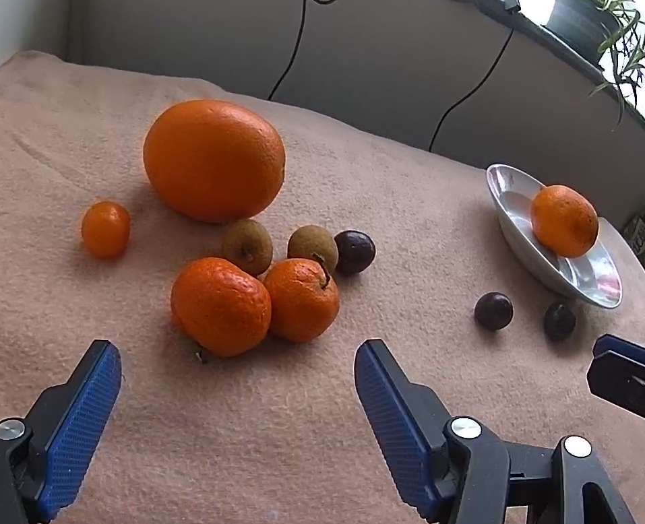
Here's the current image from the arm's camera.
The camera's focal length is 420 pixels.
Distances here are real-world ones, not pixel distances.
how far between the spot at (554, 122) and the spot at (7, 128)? approx. 72.6 cm
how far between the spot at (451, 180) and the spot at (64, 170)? approx. 33.2 cm
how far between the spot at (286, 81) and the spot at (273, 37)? approx. 5.9 cm
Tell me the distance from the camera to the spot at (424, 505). approx. 7.1 cm
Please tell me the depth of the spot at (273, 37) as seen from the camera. approx. 42.4 cm
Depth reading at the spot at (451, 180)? approx. 38.5 cm
